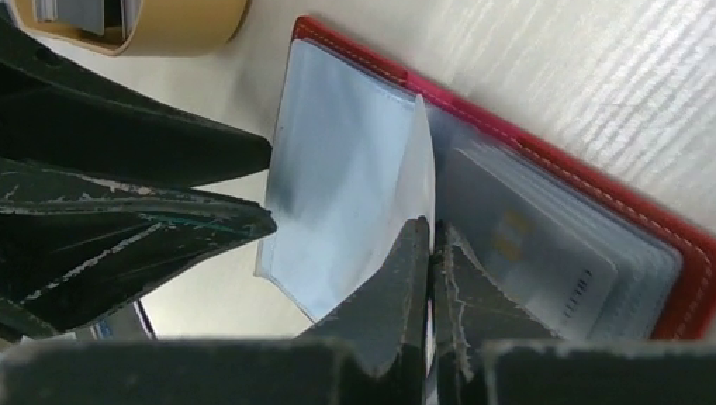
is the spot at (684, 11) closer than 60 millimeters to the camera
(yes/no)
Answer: No
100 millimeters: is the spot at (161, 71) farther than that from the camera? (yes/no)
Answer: Yes
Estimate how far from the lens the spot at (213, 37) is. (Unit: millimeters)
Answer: Roughly 242 millimeters
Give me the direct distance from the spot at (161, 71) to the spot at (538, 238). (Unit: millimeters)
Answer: Roughly 237 millimeters
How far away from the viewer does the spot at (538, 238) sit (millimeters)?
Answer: Roughly 139 millimeters
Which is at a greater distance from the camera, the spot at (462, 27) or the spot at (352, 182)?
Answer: The spot at (352, 182)
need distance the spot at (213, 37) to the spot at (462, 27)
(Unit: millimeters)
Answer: Roughly 119 millimeters
